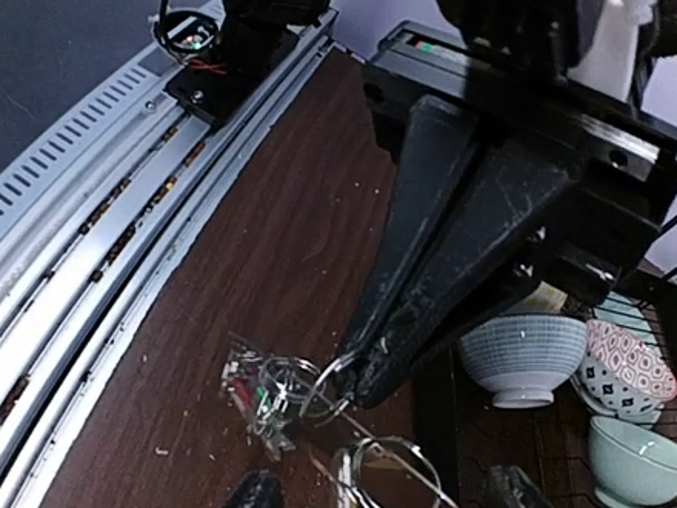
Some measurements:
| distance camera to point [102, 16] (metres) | 0.472 |
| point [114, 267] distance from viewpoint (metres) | 0.359 |
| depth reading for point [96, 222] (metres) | 0.368 |
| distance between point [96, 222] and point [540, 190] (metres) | 0.341 |
